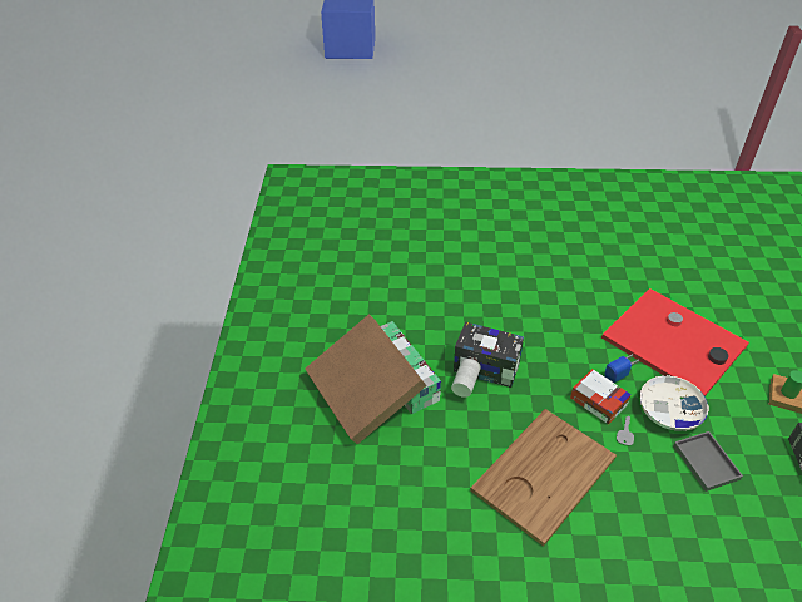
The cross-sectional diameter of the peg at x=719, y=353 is 3 cm.
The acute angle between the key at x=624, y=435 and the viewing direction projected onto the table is 20°.
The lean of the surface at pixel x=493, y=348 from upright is 89°.
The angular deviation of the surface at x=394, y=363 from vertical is 63°.
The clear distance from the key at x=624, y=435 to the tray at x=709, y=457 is 5 cm.
